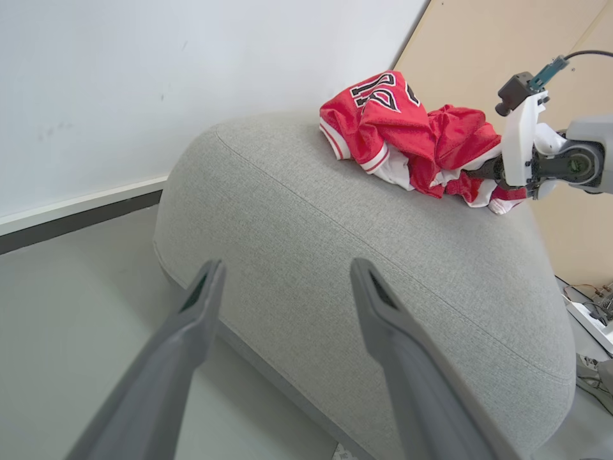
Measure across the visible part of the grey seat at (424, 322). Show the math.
True span ≈ 50.6 cm
Opposite edges: (159, 211), (574, 385)
Span in pixels = √((574 − 159)² + (385 − 211)²) = 450 px
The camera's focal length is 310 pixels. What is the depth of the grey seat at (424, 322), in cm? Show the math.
Depth = focal length × true span ÷ span in pixels = 310 × 50.6 ÷ 450 = 34.9 cm
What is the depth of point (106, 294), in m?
0.492
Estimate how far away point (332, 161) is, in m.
0.389
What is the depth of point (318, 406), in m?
0.388
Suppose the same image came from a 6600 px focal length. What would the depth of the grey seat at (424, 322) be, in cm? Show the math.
Depth = focal length × true span ÷ span in pixels = 6600 × 50.6 ÷ 450 = 742.1 cm
